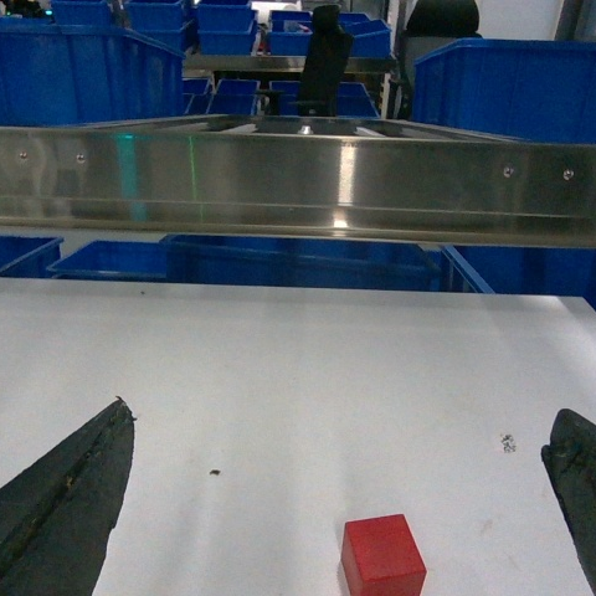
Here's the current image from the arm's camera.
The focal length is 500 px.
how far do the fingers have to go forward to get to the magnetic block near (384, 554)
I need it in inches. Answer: 3.3
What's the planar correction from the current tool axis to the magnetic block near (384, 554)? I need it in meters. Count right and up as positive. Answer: (+0.034, -0.168)
